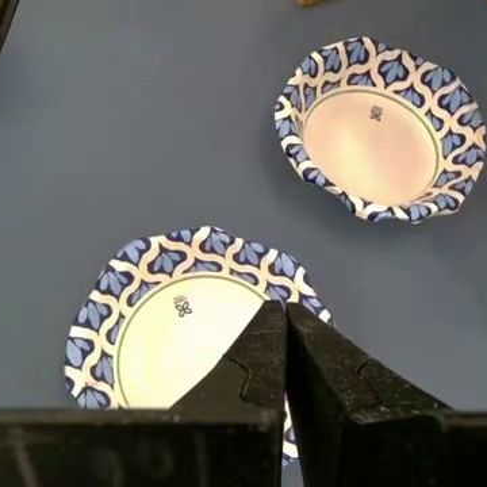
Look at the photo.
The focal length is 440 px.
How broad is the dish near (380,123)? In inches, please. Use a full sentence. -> The width across the dish near (380,123) works out to 6.6 inches.
